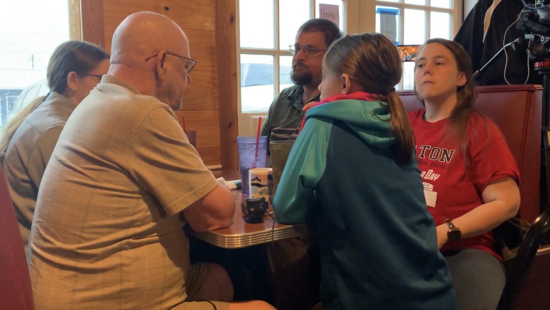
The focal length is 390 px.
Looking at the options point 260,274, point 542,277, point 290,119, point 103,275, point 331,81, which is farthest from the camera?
point 290,119

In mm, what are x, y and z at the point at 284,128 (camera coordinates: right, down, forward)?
(46, -125, 1877)

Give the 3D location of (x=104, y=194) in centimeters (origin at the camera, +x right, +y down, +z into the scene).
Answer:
(-39, 9, 90)

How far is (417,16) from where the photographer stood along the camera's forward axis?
10.3 feet

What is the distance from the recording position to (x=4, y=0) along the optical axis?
74.9 inches

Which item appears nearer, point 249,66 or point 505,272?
point 505,272

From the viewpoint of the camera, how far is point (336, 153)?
95cm

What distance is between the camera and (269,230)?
0.96m

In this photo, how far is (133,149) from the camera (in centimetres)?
90

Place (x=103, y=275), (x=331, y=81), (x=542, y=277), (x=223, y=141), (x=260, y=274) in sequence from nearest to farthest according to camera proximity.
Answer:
(x=103, y=275)
(x=331, y=81)
(x=542, y=277)
(x=260, y=274)
(x=223, y=141)

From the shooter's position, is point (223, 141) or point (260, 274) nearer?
point (260, 274)

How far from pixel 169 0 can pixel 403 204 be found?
6.01 feet

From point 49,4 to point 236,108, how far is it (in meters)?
1.14

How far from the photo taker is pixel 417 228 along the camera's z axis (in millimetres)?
987

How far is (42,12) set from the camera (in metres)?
2.01

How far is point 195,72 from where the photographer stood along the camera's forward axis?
2.34 metres

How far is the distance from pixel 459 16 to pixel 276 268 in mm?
2914

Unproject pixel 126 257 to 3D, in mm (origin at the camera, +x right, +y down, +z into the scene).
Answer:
(-342, 237, 905)

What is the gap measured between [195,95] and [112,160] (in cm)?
151

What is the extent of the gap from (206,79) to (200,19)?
1.16 feet

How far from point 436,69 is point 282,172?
80 cm

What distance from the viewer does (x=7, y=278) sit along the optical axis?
2.22ft
